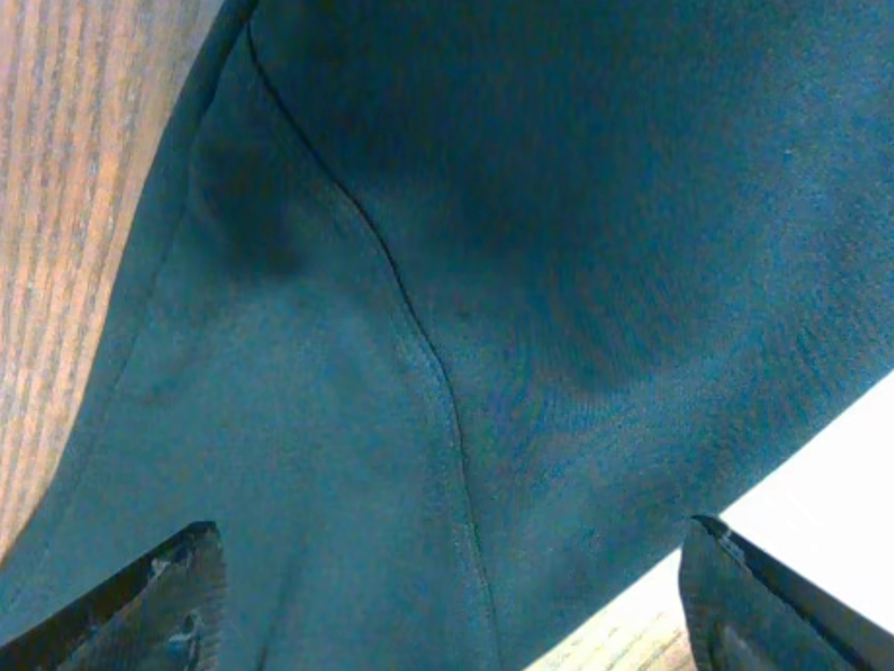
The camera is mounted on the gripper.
the dark cloth at pixel (x=558, y=232) depth from viewpoint:
11.8 cm
left-right and up-down from the gripper's centerline to the dark cloth at pixel (x=558, y=232):
right: 2.1 cm and up: 4.0 cm
